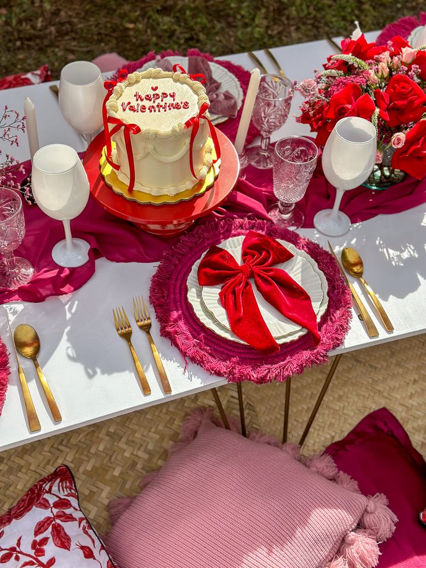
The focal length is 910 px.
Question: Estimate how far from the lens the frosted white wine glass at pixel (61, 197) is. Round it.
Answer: Approx. 1.6 m.

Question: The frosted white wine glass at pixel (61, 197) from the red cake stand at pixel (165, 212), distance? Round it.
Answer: Approx. 0.2 m.

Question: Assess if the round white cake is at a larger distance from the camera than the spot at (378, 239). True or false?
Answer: False.

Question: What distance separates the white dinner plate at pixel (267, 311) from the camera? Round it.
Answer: Approx. 1.7 m.

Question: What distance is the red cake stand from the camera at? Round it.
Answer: Approx. 1.7 m.

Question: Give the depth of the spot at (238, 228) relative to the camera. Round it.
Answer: Approx. 1.8 m.

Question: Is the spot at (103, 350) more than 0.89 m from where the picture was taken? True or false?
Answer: True.

